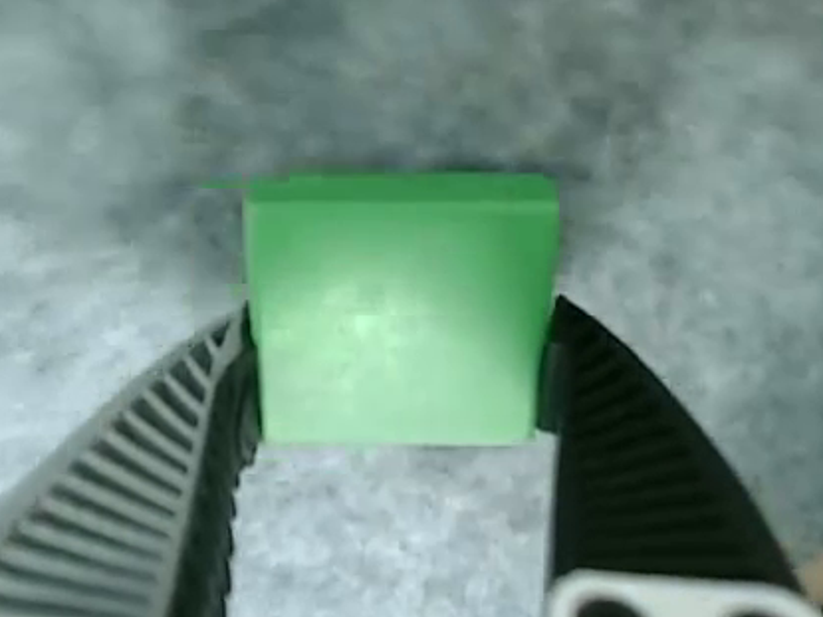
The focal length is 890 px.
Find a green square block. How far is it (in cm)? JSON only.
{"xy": [399, 288], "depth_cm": 11.2}
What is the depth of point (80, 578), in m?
0.080
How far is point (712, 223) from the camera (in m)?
0.127
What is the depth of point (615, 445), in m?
0.096
